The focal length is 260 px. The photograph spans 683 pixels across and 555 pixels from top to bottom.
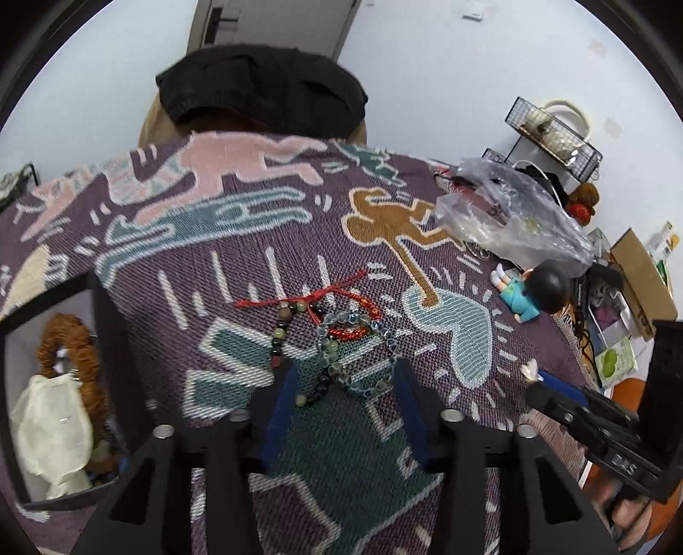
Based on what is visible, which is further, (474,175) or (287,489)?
(474,175)

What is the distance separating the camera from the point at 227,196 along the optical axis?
248 millimetres

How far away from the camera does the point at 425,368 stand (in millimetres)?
197

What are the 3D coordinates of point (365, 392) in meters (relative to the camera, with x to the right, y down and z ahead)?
(0.014, 0.064, 0.168)

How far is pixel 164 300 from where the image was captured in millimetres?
162

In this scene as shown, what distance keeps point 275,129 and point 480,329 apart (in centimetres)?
51.0

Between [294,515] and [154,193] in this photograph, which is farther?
[154,193]

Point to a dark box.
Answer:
[56, 384]

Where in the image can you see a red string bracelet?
(329,295)

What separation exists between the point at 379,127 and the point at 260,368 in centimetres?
125.8

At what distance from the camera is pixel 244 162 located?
0.291m

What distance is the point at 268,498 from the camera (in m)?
0.112

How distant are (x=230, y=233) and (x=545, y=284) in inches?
12.89

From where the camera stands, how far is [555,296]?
223 millimetres

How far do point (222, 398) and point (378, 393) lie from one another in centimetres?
10.4

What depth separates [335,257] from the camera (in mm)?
239

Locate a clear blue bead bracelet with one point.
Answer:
[363,329]

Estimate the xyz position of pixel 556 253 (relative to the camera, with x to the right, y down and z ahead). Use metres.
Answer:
(0.291, -0.059, 0.270)

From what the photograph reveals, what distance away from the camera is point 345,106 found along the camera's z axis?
457 mm

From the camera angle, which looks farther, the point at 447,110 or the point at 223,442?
the point at 447,110
